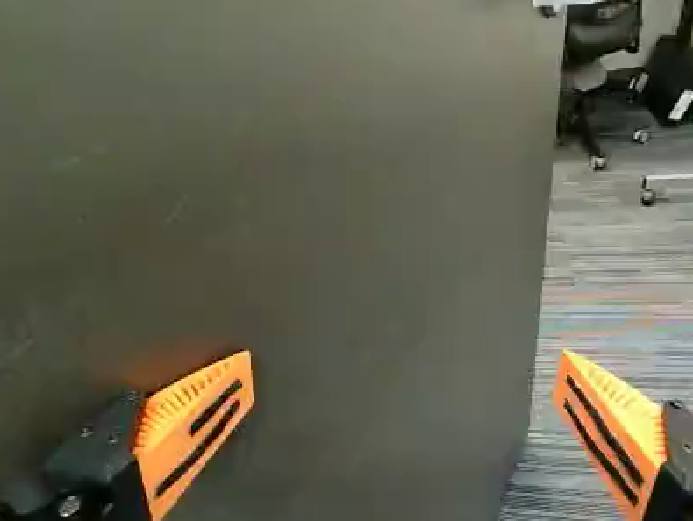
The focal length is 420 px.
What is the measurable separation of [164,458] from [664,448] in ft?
0.495

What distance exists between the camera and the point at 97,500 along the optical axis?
0.114 m

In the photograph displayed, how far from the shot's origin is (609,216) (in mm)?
1581

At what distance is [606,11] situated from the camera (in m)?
1.637

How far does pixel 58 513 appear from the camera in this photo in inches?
4.21

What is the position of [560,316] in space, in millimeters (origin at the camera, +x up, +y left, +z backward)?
(-179, -689, -1270)

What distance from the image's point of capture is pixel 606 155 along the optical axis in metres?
1.938

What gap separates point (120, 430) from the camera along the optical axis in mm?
132

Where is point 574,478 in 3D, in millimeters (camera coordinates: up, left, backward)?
(-508, -532, -907)

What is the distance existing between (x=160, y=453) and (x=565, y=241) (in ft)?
5.486

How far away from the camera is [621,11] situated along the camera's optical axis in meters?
1.665

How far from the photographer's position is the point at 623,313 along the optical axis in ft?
4.000

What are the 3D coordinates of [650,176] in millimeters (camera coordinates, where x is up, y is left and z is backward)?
(344, -1227, -1566)

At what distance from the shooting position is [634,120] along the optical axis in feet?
7.055
